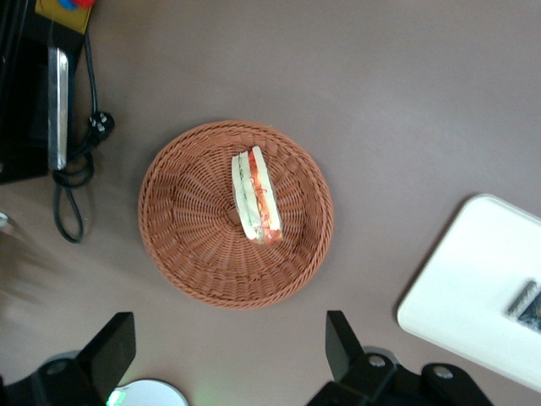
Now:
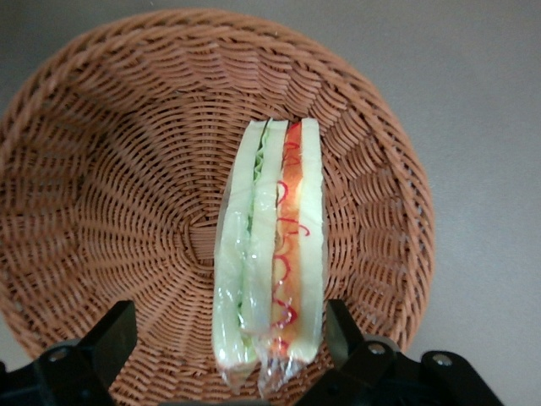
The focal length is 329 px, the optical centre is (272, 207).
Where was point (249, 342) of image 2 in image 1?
[257, 230]
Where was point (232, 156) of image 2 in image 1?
[230, 174]
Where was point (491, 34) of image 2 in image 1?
[318, 78]
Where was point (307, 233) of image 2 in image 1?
[266, 191]
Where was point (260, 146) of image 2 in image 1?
[240, 166]
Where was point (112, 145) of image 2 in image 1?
[180, 190]
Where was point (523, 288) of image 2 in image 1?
[386, 179]
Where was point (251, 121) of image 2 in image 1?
[232, 157]
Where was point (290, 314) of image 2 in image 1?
[266, 217]
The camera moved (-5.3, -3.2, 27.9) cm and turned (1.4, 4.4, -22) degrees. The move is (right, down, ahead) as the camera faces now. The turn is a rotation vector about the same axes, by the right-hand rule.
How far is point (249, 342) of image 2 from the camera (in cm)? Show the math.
Match in image 1: (257, 230)
Lens distortion: small
Without the rotation = (257, 230) rotated by (-1.4, -4.4, 22) degrees = (223, 226)
Shift in y = 226 - 342 = -116 px
Pixels from centre = 226 - 207 = 19 px
Depth = (focal length * move down - pixels from centre * move ahead) / shift = (329 * (-3.2) - 19 * 27.9) / (-116) = (-1052.8 - 530.1) / (-116) = -1582.9 / (-116) = 13.6 cm
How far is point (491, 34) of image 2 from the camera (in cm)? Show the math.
Match in image 1: (318, 78)
Lens distortion: small
Without the rotation = (318, 78) rotated by (-1.4, -4.4, 22) degrees = (335, 110)
Shift in x = 335 - 491 = -156 px
Pixels from centre = 335 - 272 = 63 px
Depth = (focal length * move right - pixels from centre * move ahead) / shift = (329 * (-5.3) - 63 * 27.9) / (-156) = (-1743.7 - 1757.7) / (-156) = -3501.4 / (-156) = 22.4 cm
